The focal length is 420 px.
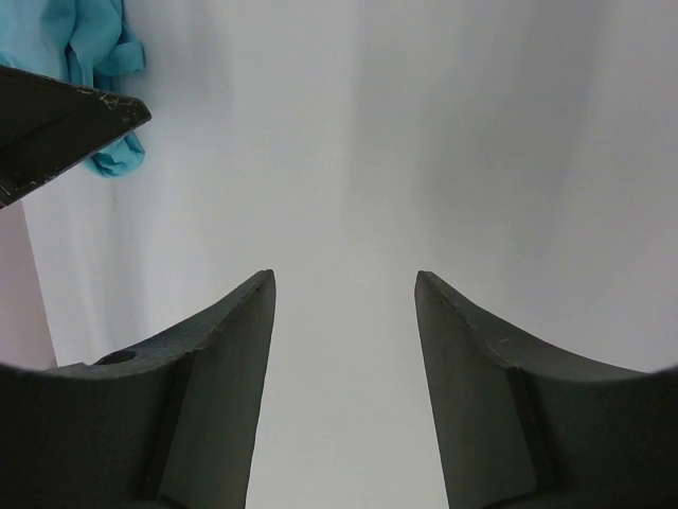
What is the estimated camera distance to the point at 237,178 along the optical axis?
32.3cm

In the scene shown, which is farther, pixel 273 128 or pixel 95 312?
pixel 95 312

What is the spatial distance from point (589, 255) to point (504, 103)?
8.5 cm

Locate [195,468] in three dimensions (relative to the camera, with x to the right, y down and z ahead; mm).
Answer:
(-26, 40, 72)

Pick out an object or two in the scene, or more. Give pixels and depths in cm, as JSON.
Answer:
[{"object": "teal t-shirt", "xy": [95, 42], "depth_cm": 33.7}]

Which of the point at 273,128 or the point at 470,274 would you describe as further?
the point at 273,128

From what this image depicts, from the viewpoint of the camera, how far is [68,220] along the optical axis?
1.640ft

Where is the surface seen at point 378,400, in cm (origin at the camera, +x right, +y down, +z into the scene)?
(2.5, 10.9, 28.6)

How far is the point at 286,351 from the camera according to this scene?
0.327 metres

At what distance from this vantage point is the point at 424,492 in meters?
0.280

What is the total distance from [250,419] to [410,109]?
186 millimetres

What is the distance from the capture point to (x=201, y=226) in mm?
357

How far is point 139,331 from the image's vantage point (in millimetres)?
449

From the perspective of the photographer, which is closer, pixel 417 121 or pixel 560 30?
pixel 560 30

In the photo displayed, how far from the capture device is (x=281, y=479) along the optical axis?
36.3 cm

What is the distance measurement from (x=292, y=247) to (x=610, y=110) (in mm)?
206

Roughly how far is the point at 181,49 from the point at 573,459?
1.219 feet

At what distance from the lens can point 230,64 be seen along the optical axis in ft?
1.005
